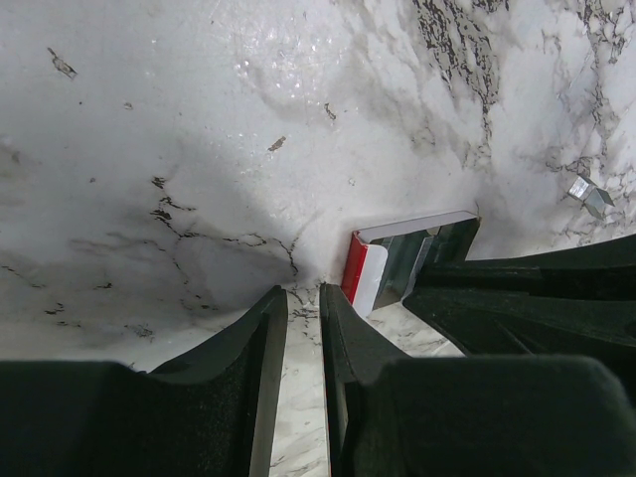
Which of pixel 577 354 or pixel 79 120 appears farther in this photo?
pixel 577 354

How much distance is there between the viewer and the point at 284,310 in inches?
5.83

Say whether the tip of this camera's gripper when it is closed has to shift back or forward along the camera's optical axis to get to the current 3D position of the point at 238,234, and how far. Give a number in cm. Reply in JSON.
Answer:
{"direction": "back", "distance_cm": 2.2}

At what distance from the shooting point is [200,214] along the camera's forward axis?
11.6 centimetres

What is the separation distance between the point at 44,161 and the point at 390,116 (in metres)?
0.102

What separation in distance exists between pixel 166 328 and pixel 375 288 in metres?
0.082

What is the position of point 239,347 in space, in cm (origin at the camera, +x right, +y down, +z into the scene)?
(-1.8, 2.3, 8.5)

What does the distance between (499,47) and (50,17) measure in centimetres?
14.2

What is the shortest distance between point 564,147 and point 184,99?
0.203 m

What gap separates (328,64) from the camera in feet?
0.370

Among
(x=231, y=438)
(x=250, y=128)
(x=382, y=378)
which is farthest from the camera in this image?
(x=250, y=128)

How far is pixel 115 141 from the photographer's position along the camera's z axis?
94 millimetres

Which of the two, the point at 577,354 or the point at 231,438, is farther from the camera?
the point at 577,354

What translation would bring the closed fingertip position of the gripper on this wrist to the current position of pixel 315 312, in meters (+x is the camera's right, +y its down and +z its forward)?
(0.005, 0.011, 0.020)

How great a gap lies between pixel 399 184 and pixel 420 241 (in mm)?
30

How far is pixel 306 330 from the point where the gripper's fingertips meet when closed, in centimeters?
3.1

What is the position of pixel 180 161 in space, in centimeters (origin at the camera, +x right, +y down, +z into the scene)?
(-3.8, -2.2, 10.5)

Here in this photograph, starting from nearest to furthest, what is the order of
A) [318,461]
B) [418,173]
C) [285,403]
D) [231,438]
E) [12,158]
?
[231,438], [12,158], [418,173], [285,403], [318,461]

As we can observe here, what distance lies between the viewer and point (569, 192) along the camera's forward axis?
0.243 meters

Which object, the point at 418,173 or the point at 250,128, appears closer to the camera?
the point at 250,128

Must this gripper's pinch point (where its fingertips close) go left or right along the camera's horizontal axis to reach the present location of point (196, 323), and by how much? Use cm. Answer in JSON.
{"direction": "left", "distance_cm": 3.7}

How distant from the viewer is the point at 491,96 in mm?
158

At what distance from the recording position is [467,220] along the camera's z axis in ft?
0.598

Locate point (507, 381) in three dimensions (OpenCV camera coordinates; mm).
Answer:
(16, 12, 33)

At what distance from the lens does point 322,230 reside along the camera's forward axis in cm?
14.6

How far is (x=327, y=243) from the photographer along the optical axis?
151 millimetres

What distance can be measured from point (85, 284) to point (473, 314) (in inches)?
5.26
